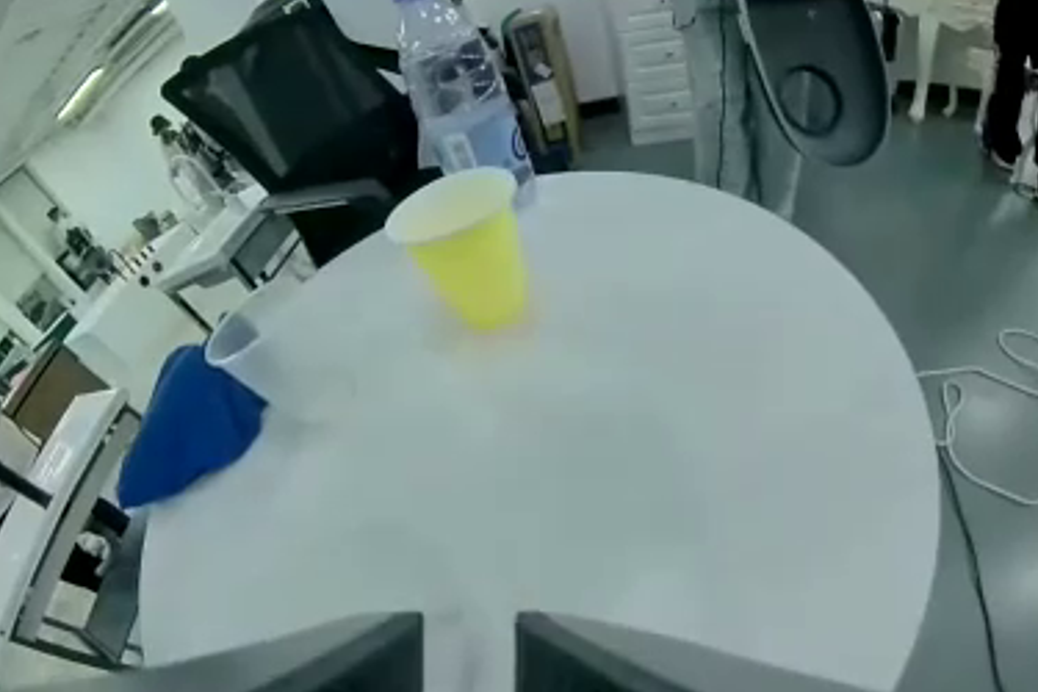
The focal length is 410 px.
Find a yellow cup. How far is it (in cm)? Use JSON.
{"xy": [460, 233], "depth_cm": 19.3}
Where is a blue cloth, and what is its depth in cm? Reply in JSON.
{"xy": [203, 419], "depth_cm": 25.9}
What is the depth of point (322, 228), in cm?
86.5
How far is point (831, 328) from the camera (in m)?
0.17
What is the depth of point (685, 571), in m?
0.14
